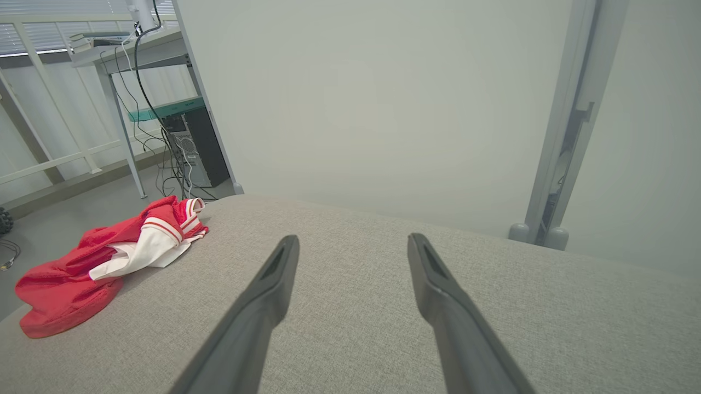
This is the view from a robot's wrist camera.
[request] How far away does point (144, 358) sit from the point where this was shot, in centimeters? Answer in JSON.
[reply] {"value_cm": 26.4}
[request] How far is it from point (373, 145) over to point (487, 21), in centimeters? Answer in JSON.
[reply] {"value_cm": 34.0}
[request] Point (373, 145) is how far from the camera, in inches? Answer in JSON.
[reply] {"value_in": 27.9}
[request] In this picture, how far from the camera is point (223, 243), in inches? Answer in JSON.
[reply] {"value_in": 16.8}
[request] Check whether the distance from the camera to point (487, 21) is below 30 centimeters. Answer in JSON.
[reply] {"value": false}
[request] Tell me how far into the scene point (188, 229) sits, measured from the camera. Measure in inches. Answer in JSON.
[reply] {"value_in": 17.4}
